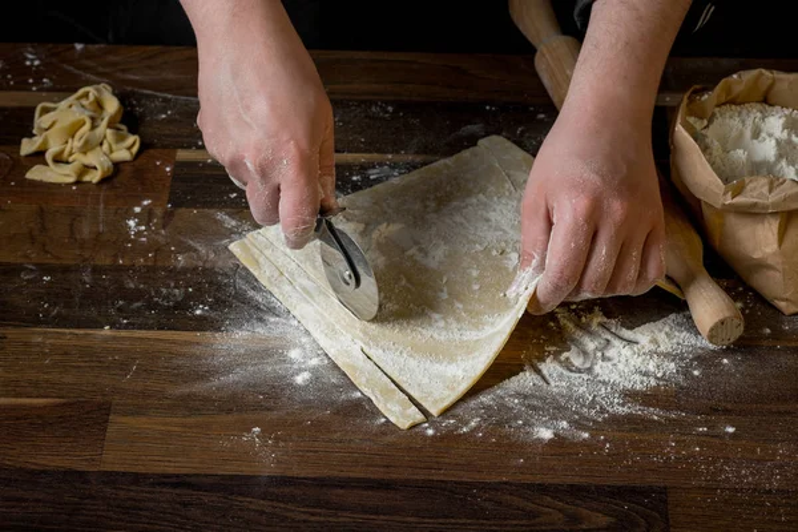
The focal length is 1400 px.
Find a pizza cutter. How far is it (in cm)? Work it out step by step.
Position in the image: (347, 269)
Edges: (321, 214), (371, 318)
Span in the image = sqrt((371 - 321)^2 + (318 - 214)^2) = 115 px
True span: about 9.2 cm
Depth = focal length * true span / span in the image = 1400 * 9.2 / 115 = 112.0 cm
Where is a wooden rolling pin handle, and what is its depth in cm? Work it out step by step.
Position in the image: (712, 310)
Edges: (692, 278), (732, 341)
Span in the image = sqrt((732 - 692)^2 + (341 - 278)^2) = 75 px
True span: about 5.9 cm
Depth = focal length * true span / span in the image = 1400 * 5.9 / 75 = 110.1 cm
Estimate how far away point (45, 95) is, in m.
1.350
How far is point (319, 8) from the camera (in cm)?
140.6
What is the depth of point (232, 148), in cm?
107.0
